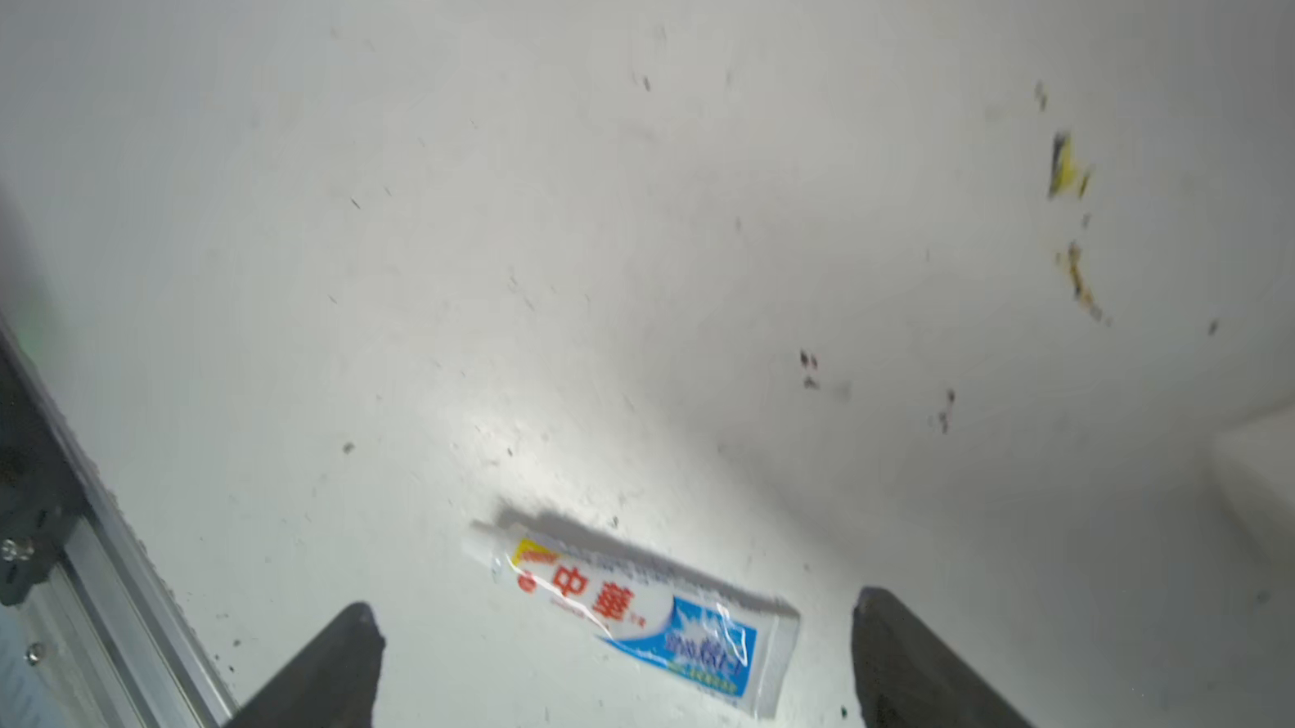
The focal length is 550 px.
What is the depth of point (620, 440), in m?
0.178
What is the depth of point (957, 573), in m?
0.142
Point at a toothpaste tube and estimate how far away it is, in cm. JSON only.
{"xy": [717, 636], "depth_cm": 15.7}
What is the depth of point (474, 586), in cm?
19.2
